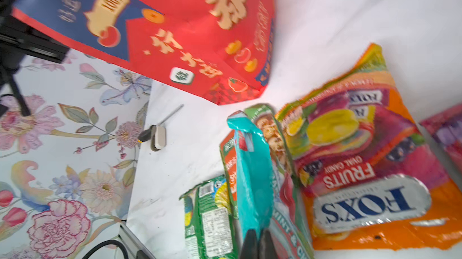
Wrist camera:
Input: Depth reading at the grape packet at (x=384, y=199)? Reply in plain English.
Output: Around 158 mm.
Input: The grape packet at (x=384, y=199) width? Reply in plain English.
Output: About 120 mm, judging by the image.
